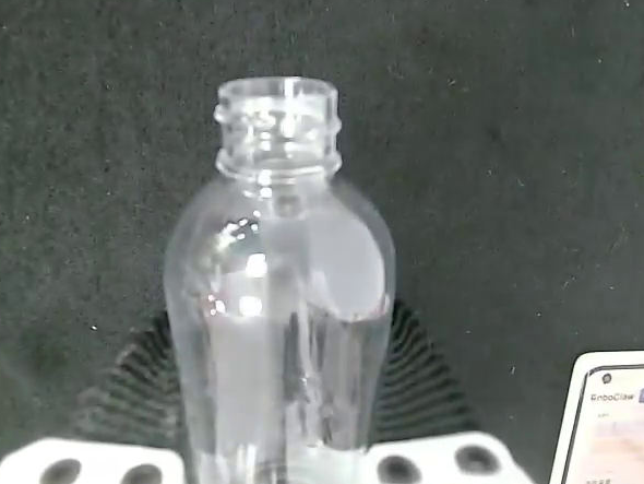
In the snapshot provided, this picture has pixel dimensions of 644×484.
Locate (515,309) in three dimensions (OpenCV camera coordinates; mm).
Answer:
(86, 30, 225)

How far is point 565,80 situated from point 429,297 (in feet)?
0.348

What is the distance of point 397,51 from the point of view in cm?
19.2

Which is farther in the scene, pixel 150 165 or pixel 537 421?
pixel 537 421

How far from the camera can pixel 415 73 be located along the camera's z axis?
19.5 cm

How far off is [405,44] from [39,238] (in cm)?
15.6

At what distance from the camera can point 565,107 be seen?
210 mm

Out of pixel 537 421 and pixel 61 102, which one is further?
pixel 537 421

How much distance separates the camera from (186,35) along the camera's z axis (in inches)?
6.92

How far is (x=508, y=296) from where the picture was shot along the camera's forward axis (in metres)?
0.223

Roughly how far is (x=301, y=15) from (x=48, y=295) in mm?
141

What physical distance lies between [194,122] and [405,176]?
0.085m

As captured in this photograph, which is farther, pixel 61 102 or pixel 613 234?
pixel 613 234

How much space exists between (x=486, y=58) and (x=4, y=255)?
19.8 centimetres

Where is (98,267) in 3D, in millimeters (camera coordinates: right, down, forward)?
(-84, 9, 186)

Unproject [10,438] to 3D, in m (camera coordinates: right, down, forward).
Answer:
(-0.122, 0.077, 0.193)

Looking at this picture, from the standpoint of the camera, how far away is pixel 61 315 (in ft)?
0.614

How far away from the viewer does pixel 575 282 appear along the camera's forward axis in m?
0.228

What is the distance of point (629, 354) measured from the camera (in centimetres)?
24.0

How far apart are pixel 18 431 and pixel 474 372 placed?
0.191m

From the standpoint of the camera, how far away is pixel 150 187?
0.184 meters
